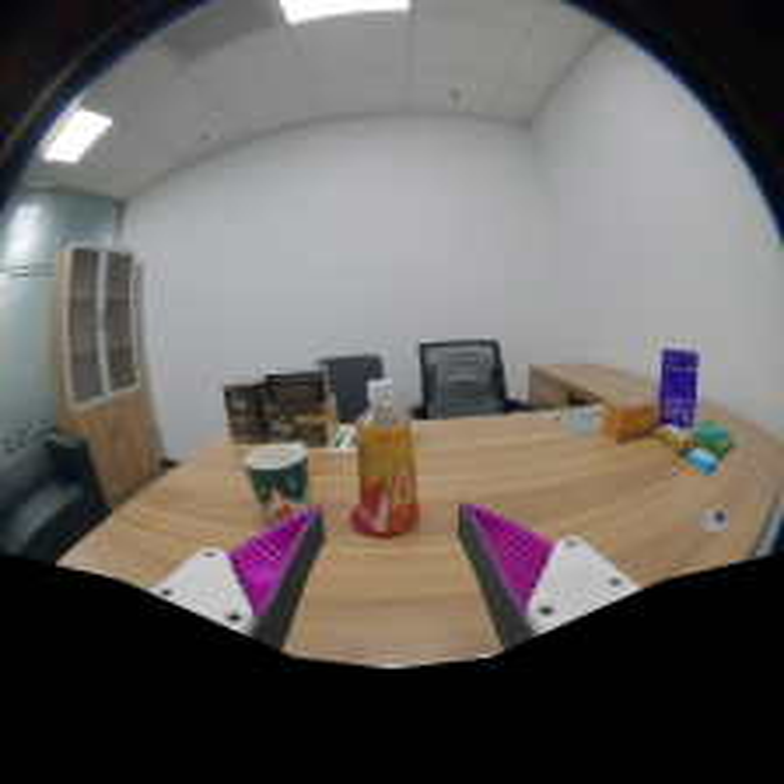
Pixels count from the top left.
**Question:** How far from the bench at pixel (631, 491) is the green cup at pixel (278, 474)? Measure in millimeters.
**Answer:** 517 mm.

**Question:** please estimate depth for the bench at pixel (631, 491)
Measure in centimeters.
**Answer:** 34.5 cm.

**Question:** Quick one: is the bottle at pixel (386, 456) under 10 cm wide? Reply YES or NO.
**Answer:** YES.

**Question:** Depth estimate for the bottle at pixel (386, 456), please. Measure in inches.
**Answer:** 13.1 in.

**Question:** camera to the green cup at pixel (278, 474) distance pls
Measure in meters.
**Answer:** 0.349 m.

